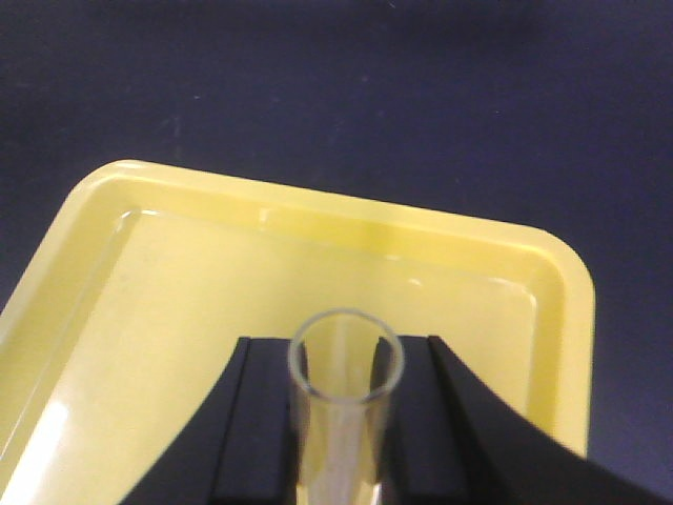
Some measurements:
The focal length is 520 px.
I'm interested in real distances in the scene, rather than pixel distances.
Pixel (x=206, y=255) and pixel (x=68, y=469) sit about 146 mm from each other.
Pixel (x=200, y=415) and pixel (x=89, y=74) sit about 448 mm from each other.
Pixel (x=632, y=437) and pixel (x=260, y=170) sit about 274 mm from each other.
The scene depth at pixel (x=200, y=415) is 85 mm.
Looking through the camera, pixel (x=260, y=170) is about 374 mm away.
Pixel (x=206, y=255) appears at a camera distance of 350 mm.
